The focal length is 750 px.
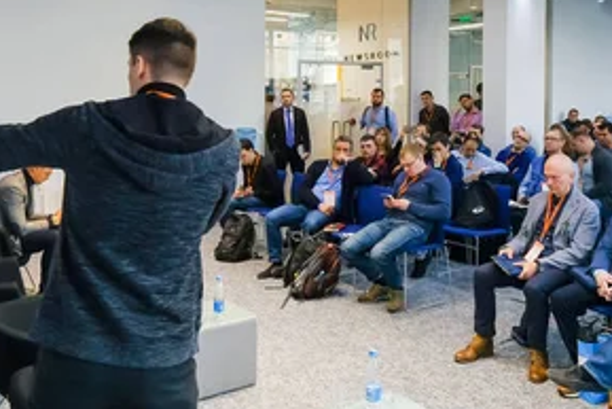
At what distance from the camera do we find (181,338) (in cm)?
174

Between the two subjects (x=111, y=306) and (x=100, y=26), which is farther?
(x=100, y=26)

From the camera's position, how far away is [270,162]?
7.84 meters

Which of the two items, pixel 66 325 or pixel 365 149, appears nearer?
pixel 66 325

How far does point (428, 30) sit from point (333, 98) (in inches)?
75.9

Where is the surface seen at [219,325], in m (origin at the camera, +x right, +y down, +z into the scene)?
(-0.46, 0.65, 4.03)

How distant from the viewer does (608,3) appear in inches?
585

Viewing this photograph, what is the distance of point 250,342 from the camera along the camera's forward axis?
414 centimetres

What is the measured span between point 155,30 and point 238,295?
4.60 meters

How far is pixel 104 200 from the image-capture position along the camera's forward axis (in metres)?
1.66

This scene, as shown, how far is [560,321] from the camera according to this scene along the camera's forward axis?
427cm

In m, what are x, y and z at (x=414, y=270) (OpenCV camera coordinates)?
(1.00, 0.61, 6.95)

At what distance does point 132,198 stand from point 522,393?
3070mm

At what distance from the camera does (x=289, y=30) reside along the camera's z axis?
13.7m

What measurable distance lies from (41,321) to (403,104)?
34.3 feet

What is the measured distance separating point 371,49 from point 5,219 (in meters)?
7.98

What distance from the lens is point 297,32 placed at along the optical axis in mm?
13565

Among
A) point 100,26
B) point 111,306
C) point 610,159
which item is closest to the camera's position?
point 111,306

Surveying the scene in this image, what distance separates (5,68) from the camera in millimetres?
8515

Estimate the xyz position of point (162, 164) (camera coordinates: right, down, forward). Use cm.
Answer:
(-31, -9, 165)

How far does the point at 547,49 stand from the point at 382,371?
1094cm

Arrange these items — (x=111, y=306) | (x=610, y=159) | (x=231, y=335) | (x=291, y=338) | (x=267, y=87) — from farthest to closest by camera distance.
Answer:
(x=267, y=87) > (x=610, y=159) > (x=291, y=338) > (x=231, y=335) > (x=111, y=306)

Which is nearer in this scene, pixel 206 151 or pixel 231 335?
pixel 206 151
